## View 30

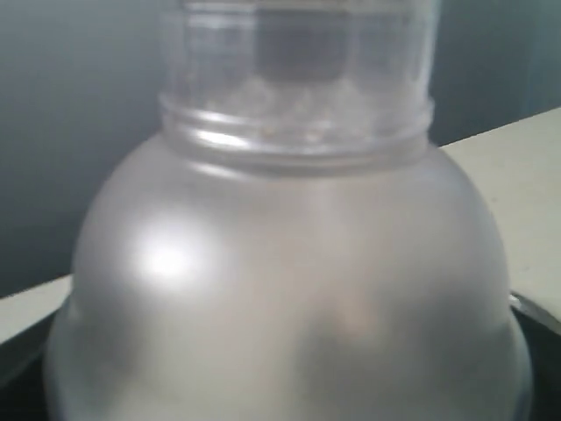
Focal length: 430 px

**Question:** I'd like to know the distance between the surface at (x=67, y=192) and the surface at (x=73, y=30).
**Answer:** approx 30.0cm

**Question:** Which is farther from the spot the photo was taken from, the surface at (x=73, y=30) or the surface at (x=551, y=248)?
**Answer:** The surface at (x=73, y=30) is further.

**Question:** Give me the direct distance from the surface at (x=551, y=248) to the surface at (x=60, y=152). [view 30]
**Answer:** 79.8cm

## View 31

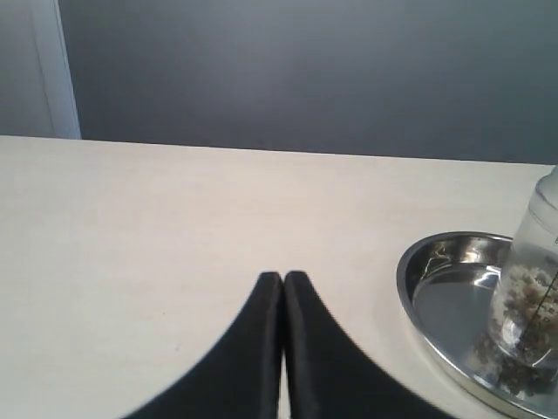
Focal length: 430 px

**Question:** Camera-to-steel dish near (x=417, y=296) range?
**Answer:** Its depth is about 45.7cm.

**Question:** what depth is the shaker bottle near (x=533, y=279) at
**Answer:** That's 33.7cm.

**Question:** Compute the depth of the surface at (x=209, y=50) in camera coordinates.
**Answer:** About 91.0cm from the camera.

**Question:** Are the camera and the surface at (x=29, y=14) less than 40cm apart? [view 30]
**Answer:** No.

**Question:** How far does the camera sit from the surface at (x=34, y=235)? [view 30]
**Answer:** 85.5cm.

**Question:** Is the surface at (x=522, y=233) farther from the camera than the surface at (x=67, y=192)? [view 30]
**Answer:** No.

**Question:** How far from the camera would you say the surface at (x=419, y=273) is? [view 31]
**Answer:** The depth is 47.1cm.

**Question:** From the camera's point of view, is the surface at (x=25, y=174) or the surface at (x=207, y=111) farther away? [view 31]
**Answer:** The surface at (x=207, y=111) sits farther back.

